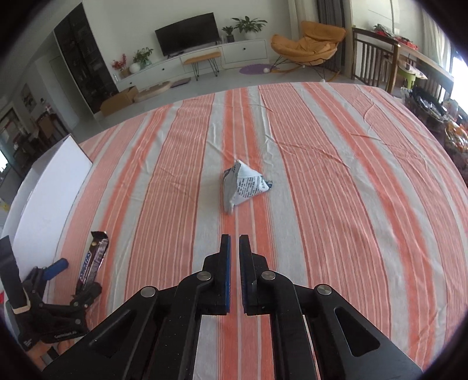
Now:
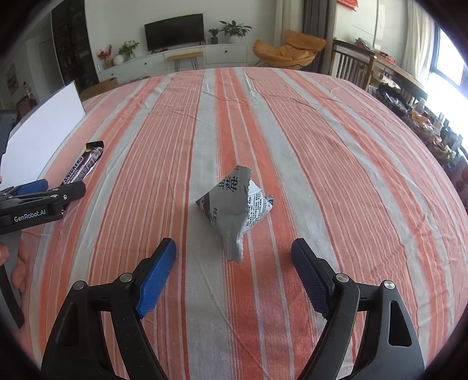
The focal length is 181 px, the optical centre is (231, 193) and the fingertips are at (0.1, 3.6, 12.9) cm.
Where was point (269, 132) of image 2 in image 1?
[281, 234]
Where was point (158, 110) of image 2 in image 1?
[158, 180]
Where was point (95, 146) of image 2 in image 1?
[99, 238]
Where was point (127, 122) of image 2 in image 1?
[128, 196]
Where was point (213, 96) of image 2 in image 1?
[219, 154]
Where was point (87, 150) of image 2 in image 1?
[93, 243]
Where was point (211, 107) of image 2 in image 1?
[216, 179]
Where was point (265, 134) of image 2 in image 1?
[276, 237]
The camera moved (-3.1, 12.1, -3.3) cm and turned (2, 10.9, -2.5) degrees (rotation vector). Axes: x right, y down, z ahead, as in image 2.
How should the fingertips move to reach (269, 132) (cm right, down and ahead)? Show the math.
Same point in image 1: (281, 234)
Lens distortion: small
With the camera's turn undone = (281, 234) rotated by (-2, -10.9, 2.5) degrees = (244, 241)
Parallax in y = 241 − 132 = 109 px
Pixels from centre = 241 − 193 = 48 px
Depth = (focal length × move down − pixels from centre × move ahead) / parallax = (181 × 12.1 − 48 × (-3.3)) / 109 = (2190.1 − (-158.4)) / 109 = 2348.5 / 109 = 21.5 cm
Right of the camera ≈ 4.8 cm
Down from the camera ≈ -7.7 cm
Offset = (right, down, depth) − fingertips = (4.8, -7.7, 21.5) − (0.1, 3.6, 12.9) = (4.7, -11.3, 8.6) cm
Is that point where the fingertips would close? no
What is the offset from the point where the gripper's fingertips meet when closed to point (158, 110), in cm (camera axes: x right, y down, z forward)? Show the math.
Same point in image 1: (158, 180)
Lens distortion: too large to triangulate
Depth by eye ≈ 26.0 cm
Right of the camera ≈ -12.0 cm
Down from the camera ≈ -13.7 cm
Offset = (right, down, depth) − fingertips = (-12.0, -13.7, 26.0) − (0.1, 3.6, 12.9) = (-12.1, -17.3, 13.1) cm
Is that point where the fingertips would close? no
